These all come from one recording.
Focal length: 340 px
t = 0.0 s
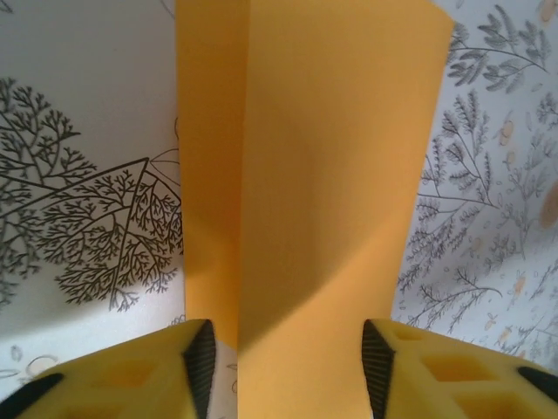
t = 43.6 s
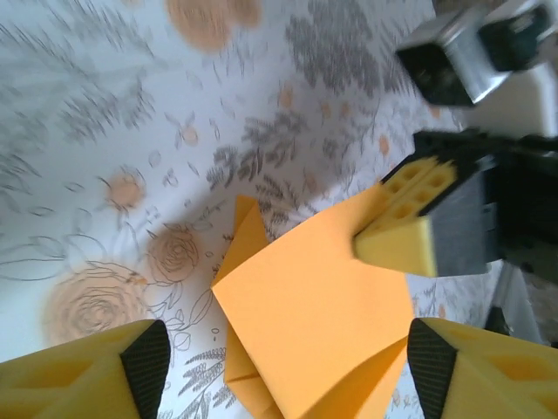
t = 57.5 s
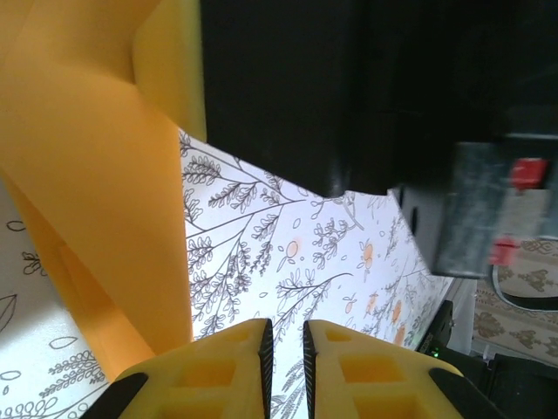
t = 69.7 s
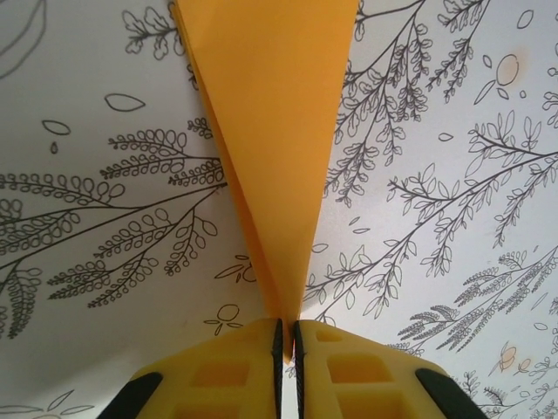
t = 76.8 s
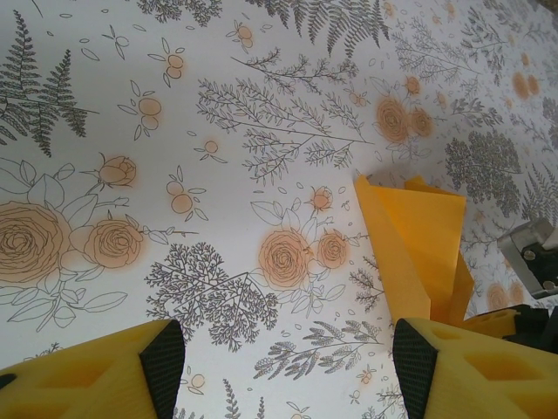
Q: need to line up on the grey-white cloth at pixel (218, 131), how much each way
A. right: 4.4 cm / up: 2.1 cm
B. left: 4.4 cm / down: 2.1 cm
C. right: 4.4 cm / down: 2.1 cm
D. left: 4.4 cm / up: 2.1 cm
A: D.
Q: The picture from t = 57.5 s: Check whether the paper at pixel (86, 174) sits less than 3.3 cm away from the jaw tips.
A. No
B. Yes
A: A.
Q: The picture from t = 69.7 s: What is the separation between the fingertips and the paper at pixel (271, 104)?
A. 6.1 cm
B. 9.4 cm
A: A.
